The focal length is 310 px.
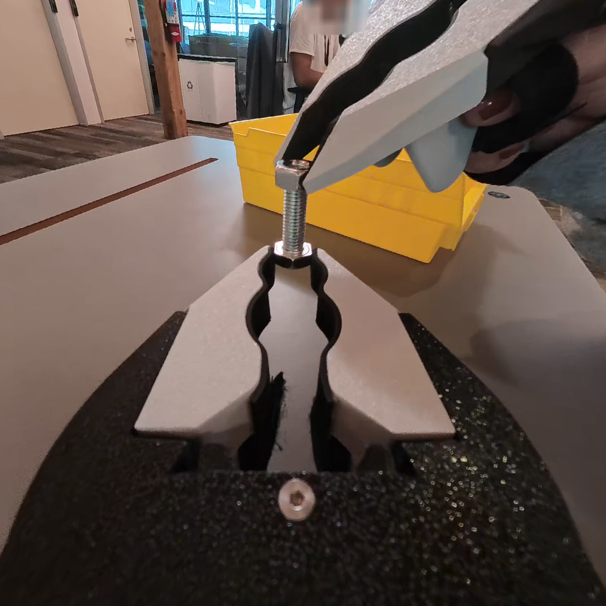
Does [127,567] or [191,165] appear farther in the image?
[191,165]

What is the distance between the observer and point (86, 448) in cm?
6.1

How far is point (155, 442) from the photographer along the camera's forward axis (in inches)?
2.46

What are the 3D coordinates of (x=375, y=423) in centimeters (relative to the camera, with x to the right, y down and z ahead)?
(1.5, 2.5, 6.7)

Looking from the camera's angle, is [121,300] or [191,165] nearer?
[121,300]

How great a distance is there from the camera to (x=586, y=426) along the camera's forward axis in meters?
0.205

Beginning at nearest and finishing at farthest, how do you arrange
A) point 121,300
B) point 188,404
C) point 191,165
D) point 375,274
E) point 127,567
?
point 127,567 → point 188,404 → point 121,300 → point 375,274 → point 191,165

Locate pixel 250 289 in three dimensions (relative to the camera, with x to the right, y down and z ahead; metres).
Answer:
(-0.018, -0.005, 0.104)

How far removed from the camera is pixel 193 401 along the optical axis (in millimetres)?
70

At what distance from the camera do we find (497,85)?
0.318ft

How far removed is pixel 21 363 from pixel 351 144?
0.792 ft

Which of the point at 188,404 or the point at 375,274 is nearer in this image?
the point at 188,404

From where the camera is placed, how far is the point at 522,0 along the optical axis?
9.0 centimetres

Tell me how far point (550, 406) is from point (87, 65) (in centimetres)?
503.6

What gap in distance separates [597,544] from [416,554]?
17.8 centimetres

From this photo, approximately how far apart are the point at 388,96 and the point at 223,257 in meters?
0.253

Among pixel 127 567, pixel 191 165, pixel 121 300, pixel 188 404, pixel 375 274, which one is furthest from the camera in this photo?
pixel 191 165

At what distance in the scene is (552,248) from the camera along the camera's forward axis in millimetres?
402

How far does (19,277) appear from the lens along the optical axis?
26.7cm

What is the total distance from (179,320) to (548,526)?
89mm

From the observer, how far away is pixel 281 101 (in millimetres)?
2007

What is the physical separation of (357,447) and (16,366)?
234mm

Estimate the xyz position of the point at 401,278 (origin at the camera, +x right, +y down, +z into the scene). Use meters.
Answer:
(0.099, -0.027, 0.319)
